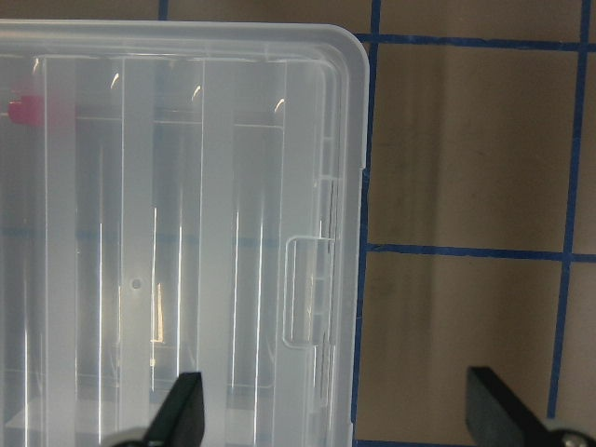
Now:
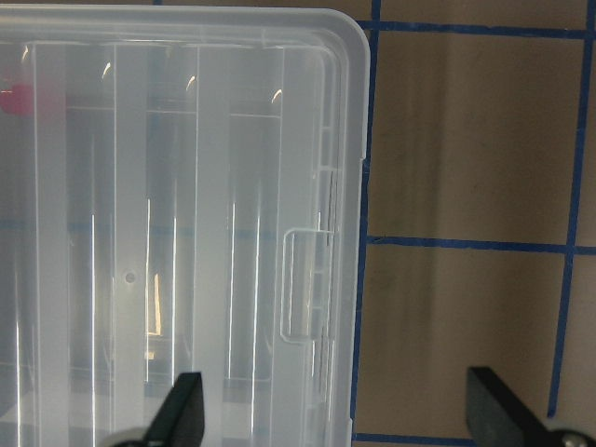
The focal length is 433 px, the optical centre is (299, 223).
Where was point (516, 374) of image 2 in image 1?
[516, 380]
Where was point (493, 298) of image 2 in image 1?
[492, 304]
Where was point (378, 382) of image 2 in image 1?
[379, 388]
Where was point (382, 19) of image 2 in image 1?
[381, 32]
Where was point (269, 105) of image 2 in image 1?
[272, 116]
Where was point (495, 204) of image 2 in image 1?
[493, 212]
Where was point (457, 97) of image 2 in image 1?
[455, 108]
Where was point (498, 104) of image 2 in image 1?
[495, 115]
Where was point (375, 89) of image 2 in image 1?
[375, 101]
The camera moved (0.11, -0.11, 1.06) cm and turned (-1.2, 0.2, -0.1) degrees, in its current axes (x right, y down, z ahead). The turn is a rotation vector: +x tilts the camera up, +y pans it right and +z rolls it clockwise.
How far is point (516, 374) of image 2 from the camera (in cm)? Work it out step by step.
Same point in image 1: (516, 380)
Lens distortion: small
Corrected for the turn = (516, 380) rotated by (1.2, -0.2, 0.1) degrees = (512, 370)
Disparity in x = 512 - 516 = -4 px, too small to triangulate
Estimated depth ~ 49.9 cm
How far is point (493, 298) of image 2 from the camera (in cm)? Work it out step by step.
Same point in image 1: (492, 304)
Lens distortion: small
Corrected for the turn = (492, 304) rotated by (1.2, -0.2, 0.1) degrees = (489, 295)
Disparity in x = 489 - 493 = -4 px, too small to triangulate
Estimated depth ~ 49.1 cm
